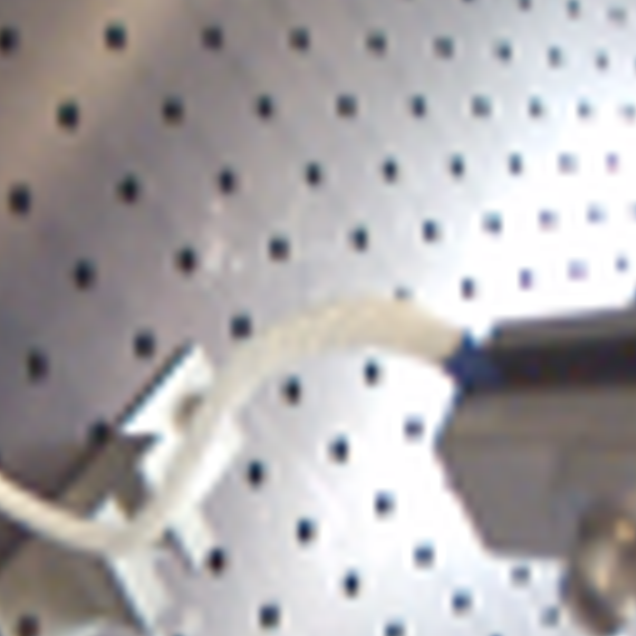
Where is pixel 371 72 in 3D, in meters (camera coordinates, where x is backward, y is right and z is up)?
(-0.358, 0.019, 0.066)

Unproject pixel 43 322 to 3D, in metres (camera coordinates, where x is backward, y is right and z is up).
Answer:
(-0.275, -0.076, -0.001)

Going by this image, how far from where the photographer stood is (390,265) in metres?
0.358

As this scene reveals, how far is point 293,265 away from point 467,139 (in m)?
0.095

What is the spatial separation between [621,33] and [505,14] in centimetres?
8.7

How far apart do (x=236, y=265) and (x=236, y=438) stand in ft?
0.134

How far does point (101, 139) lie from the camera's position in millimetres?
289

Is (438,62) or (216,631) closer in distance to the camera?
(216,631)

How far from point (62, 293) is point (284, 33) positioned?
105mm

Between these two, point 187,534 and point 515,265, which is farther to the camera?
point 515,265

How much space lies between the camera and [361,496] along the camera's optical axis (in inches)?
13.59

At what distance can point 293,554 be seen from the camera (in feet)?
1.069

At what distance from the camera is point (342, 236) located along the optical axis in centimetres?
34.5

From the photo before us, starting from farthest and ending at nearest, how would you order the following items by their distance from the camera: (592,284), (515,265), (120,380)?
(592,284)
(515,265)
(120,380)

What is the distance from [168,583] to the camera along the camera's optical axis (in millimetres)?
296

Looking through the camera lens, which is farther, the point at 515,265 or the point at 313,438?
the point at 515,265

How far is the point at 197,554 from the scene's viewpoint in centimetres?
27.1

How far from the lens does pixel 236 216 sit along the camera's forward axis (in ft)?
1.043

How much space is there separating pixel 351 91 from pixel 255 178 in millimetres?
50

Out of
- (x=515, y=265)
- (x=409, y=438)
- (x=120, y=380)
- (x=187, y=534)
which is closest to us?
(x=187, y=534)

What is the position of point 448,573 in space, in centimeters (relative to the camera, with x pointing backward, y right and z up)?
(-37.0, 4.9, -7.1)

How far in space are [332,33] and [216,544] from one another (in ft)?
0.450

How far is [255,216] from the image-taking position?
0.323 m
